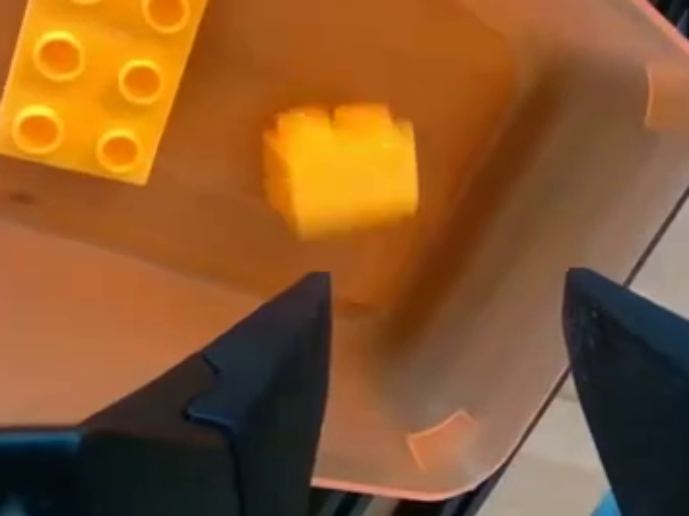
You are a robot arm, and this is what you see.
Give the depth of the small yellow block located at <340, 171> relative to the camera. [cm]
15.6 cm
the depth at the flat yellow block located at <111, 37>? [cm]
12.8 cm
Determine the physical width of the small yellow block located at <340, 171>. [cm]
4.1 cm
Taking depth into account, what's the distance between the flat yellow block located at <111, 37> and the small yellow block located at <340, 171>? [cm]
5.9 cm
